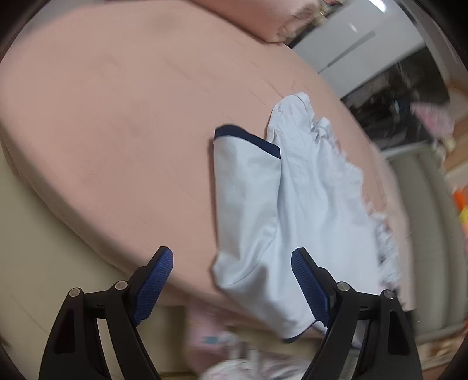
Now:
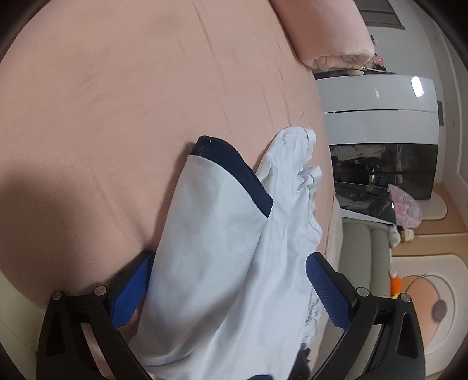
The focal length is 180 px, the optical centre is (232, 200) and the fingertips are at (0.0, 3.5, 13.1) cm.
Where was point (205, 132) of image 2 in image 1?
[216, 126]
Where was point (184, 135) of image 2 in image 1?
[205, 135]
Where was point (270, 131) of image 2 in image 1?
[266, 110]
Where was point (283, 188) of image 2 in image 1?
[295, 143]
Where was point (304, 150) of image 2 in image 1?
[303, 110]
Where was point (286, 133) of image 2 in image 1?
[280, 105]
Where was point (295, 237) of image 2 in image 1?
[326, 177]
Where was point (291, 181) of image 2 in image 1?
[300, 136]
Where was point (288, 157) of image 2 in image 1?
[289, 120]
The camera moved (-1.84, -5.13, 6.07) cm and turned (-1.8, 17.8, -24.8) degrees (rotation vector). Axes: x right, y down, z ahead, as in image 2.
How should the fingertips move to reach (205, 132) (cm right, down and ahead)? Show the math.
Same point in image 1: (216, 126)
Lens distortion: too large to triangulate
Estimated depth ≈ 13.4 cm
Right of the camera ≈ -2.1 cm
Down from the camera ≈ -5.3 cm
Offset = (right, down, depth) − fingertips = (-2.1, -5.3, 13.4) − (0.0, 3.5, 13.1) = (-2.1, -8.8, 0.3) cm
Would the fingertips close on that exact spot? no
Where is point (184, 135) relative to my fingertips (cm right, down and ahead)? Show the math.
Same point in image 1: (205, 135)
Lens distortion: small
With the camera's turn undone = (205, 135) rotated by (1.8, -17.8, 24.8) degrees = (180, 105)
Parallax in y = 105 − 135 = -30 px
Pixels from centre = 105 − 200 = -95 px
Depth = (focal length × move down − pixels from centre × move ahead) ÷ parallax = (180 × (-5.13) − (-95) × 6.07) ÷ (-30) = (-923.4 − (-576.65)) ÷ (-30) = -346.75 ÷ (-30) = 11.6 cm
Right of the camera ≈ -3.3 cm
Down from the camera ≈ -4.5 cm
Offset = (right, down, depth) − fingertips = (-3.3, -4.5, 11.6) − (0.0, 3.5, 13.1) = (-3.3, -8.0, -1.5) cm
Would the fingertips close on that exact spot? no
